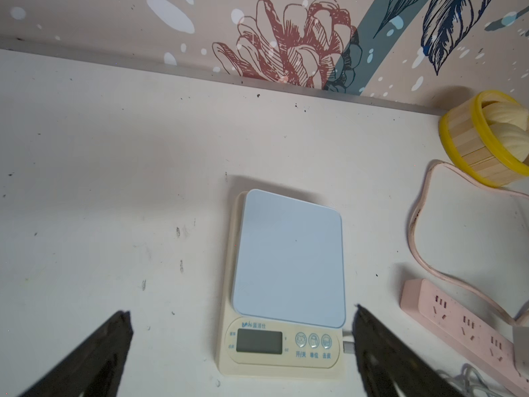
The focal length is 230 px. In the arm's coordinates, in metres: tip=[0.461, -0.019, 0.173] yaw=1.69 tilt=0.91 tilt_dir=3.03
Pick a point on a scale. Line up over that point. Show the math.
Scale: pixel (282, 318)
Where the gripper would land: (196, 305)
Offset right in the picture ≈ 0.085 m
Offset up in the picture ≈ -0.011 m
Picture right, in the arm's axes = (cos(yaw), sin(yaw)) = (cos(1.69), sin(1.69)) = (-0.119, 0.993)
Picture up, in the arm's axes = (-sin(yaw), cos(yaw)) = (-0.993, -0.119)
Move = offset right × picture right + offset up × picture up = 0.085 × (-0.119, 0.993) + (-0.011) × (-0.993, -0.119) = (0.001, 0.086) m
Goal = tip + move = (0.461, -0.019) + (0.001, 0.086) = (0.462, 0.067) m
Length of the move = √(0.001² + 0.086²) = 0.086 m
Lined up already (within 0.02 m)? 0.086 ≥ 0.02, so no
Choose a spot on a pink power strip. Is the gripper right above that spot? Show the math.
Pink power strip: pixel (443, 316)
Where the gripper would land: (196, 305)
Offset right in the picture ≈ 0.299 m
Offset up in the picture ≈ -0.015 m
Picture right, in the arm's axes = (cos(yaw), sin(yaw)) = (cos(1.69), sin(1.69)) = (-0.119, 0.993)
Picture up, in the arm's axes = (-sin(yaw), cos(yaw)) = (-0.993, -0.119)
Move = offset right × picture right + offset up × picture up = 0.299 × (-0.119, 0.993) + (-0.015) × (-0.993, -0.119) = (-0.021, 0.299) m
Goal = tip + move = (0.461, -0.019) + (-0.021, 0.299) = (0.440, 0.280) m
Length of the move = √((-0.021)² + 0.299²) = 0.300 m
Lined up (within 0.02 m)? 0.300 ≥ 0.02, so no
